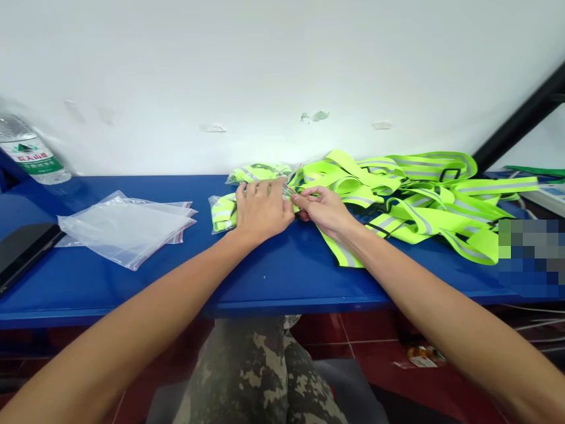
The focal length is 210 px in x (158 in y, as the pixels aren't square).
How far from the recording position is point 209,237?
0.342 meters

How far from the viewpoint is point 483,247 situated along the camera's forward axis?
0.327 m

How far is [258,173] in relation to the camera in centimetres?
44.9

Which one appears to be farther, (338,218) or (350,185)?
(350,185)

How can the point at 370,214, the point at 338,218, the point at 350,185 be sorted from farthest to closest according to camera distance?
the point at 350,185 → the point at 370,214 → the point at 338,218

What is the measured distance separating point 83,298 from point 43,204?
472mm

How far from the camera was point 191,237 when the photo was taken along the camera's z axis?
1.097 feet

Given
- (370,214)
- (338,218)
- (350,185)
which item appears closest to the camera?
(338,218)

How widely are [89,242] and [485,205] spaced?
67.4cm

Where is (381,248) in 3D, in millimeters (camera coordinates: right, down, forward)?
(122, 61, 273)

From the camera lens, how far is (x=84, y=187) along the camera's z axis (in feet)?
1.628

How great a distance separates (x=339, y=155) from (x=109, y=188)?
61.0 centimetres

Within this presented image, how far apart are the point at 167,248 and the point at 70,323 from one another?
182mm

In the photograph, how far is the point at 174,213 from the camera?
35.8 centimetres

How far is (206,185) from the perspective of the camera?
20.39 inches

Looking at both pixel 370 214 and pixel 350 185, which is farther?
pixel 350 185

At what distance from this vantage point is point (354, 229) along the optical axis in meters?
0.287

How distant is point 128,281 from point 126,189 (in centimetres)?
36.7

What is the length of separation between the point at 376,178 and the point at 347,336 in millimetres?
900

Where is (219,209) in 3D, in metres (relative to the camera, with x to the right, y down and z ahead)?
(-0.110, -0.007, 0.350)

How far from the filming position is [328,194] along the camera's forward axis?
0.336m

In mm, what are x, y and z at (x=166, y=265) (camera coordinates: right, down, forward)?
(-172, 105, 294)
